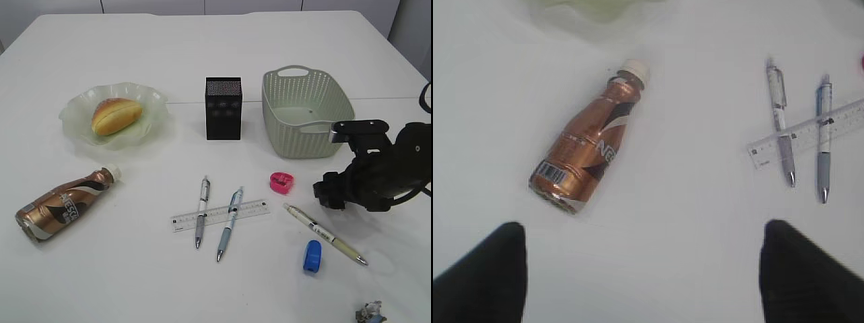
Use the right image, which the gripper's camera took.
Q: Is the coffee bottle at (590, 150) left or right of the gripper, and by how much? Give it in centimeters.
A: left: 4.6
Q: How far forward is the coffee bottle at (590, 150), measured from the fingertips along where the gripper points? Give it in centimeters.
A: 28.5
